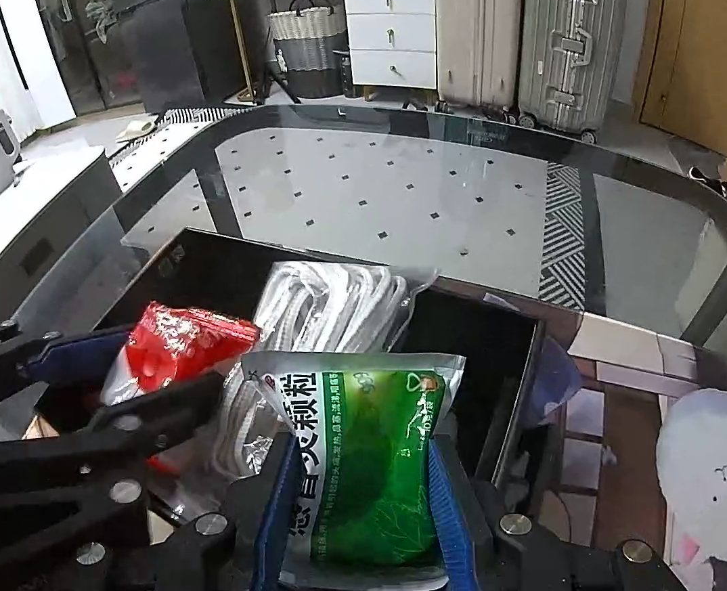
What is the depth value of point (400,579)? 3.8 inches from the camera.
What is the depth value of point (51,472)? 2.9 inches from the camera.
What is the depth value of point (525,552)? 2.4 inches from the camera.
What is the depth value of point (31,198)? 26.3 inches from the camera.
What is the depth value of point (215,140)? 19.7 inches from the camera.
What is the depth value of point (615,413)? 7.3 inches from the camera.
